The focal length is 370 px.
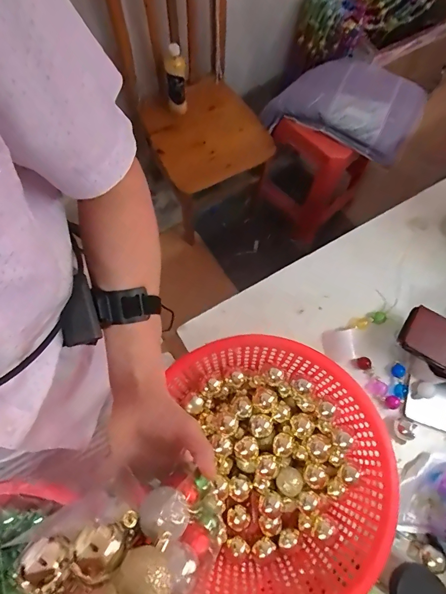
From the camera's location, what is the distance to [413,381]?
67.9 centimetres

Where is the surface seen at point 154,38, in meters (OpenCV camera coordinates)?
(-0.196, -0.741, 1.050)

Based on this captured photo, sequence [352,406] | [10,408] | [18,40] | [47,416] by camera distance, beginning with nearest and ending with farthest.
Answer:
[18,40] → [10,408] → [47,416] → [352,406]

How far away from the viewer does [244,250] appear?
1639 mm

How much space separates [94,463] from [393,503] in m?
0.465

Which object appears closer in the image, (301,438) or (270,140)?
(301,438)

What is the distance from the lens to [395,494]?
485 mm

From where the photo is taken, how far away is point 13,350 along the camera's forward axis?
0.289 metres

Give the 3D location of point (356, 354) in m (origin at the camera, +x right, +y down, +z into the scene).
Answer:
(0.246, 0.106, 0.677)

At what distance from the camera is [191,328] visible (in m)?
0.685

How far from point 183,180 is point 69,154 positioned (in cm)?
97.7

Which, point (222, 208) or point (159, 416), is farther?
point (222, 208)

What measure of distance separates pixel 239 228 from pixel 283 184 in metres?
0.310

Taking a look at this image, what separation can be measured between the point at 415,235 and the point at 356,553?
0.599 meters

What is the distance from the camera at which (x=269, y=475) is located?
0.551 meters

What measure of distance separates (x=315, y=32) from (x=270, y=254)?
0.808 metres

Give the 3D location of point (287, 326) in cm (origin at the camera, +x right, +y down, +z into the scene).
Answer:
(12.4, 5.8, 71.3)

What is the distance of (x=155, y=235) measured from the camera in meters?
0.390

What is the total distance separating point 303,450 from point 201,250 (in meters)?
1.055

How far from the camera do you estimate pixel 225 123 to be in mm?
1187

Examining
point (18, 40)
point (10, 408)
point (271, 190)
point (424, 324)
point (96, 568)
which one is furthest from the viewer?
point (271, 190)

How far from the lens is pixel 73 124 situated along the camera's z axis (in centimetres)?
27.0

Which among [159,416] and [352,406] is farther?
[352,406]
